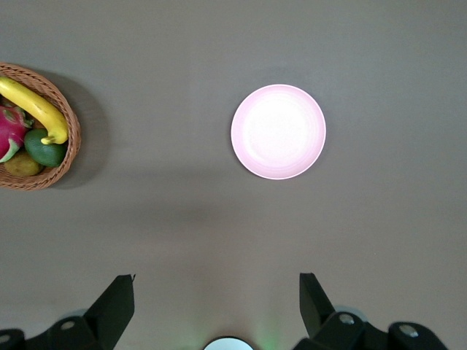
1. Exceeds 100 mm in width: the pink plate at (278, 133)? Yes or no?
Yes.
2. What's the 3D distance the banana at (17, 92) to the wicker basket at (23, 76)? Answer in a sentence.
Between the banana at (17, 92) and the wicker basket at (23, 76), the distance is 35 mm.
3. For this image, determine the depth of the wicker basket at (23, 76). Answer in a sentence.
The wicker basket at (23, 76) appears at a camera distance of 541 mm.
